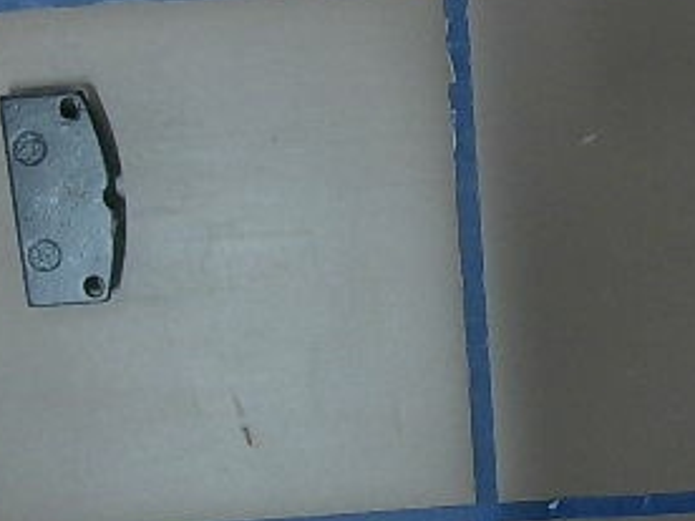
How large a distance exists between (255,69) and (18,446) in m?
0.197

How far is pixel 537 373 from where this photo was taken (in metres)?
0.504

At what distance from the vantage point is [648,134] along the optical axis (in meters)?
0.476

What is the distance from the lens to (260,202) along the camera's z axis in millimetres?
495

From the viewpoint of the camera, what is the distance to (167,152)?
49.2 centimetres

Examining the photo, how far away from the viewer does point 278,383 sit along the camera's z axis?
0.513m

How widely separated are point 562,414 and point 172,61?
0.734 feet

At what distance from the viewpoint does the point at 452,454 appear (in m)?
0.515

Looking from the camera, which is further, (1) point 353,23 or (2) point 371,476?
(2) point 371,476

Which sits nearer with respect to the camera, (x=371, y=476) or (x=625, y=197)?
(x=625, y=197)

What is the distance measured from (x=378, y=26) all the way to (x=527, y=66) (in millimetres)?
63

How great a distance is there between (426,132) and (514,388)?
0.119m

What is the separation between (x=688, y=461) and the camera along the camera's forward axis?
50.8 cm

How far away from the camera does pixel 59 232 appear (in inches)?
19.48

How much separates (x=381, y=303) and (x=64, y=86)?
0.521 ft

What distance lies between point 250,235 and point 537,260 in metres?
0.122

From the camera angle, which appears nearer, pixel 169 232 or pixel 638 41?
pixel 638 41

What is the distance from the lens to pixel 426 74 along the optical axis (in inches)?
18.77

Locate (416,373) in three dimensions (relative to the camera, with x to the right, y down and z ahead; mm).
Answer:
(30, 49, 508)

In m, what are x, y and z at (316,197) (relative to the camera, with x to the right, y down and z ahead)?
(-0.013, -0.027, 0.493)

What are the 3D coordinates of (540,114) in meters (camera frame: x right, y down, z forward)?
(0.080, -0.061, 0.477)
